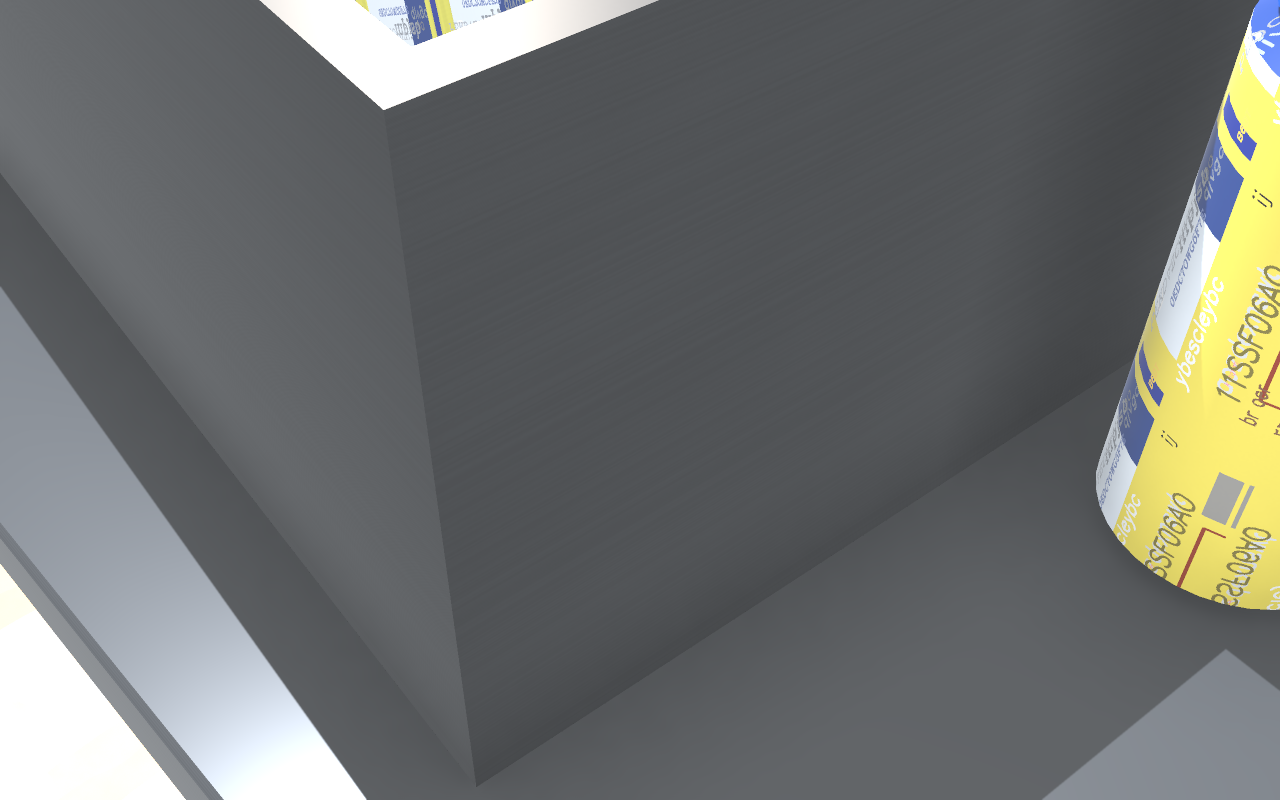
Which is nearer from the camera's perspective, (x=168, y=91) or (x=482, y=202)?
(x=482, y=202)

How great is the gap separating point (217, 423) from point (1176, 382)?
224 mm

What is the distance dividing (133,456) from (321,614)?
7.4 centimetres

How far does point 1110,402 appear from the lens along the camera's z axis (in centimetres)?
39.3

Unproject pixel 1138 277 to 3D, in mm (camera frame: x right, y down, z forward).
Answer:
(127, -31, 375)

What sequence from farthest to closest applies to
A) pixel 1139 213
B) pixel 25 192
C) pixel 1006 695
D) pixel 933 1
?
pixel 25 192
pixel 1139 213
pixel 1006 695
pixel 933 1

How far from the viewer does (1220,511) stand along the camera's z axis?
0.32m

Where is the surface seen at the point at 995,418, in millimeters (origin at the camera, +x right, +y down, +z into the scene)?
(89, 5, 370)

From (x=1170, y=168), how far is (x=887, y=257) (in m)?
0.10

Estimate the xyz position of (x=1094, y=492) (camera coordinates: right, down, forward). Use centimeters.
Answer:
(11.5, 2.3, 37.1)

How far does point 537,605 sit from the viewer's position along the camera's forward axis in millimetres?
284

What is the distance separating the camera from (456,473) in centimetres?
24.4

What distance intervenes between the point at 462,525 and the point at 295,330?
5.0cm

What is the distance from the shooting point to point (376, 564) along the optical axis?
29.7 cm

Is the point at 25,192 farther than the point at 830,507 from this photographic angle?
Yes

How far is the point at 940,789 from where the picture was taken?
0.31 meters

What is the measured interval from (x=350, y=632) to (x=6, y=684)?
102.1cm

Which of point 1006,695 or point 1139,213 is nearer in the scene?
point 1006,695

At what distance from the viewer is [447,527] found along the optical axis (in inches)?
9.90

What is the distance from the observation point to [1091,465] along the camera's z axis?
377 millimetres

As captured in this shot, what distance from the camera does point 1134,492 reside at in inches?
13.43

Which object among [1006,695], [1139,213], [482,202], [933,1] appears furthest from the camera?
[1139,213]

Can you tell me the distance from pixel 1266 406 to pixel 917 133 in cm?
9.5
